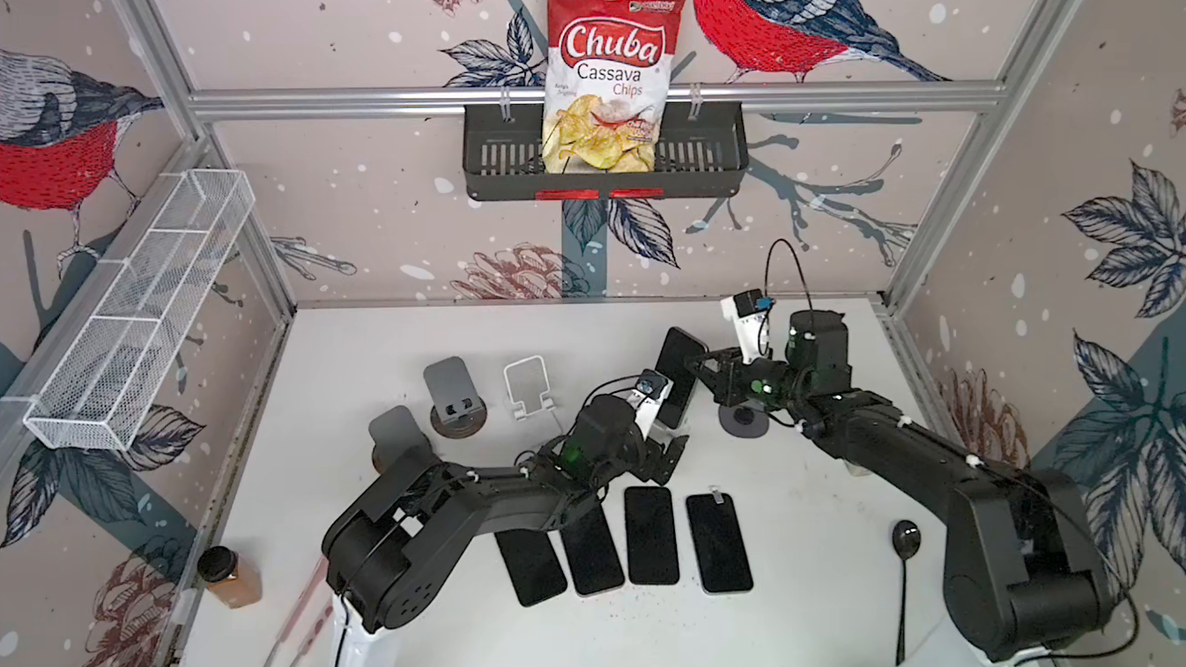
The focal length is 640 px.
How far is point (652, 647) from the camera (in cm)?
83.6
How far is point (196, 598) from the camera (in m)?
0.884
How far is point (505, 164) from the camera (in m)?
0.952
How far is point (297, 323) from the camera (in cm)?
123.7
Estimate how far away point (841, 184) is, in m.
1.102
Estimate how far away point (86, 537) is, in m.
0.771
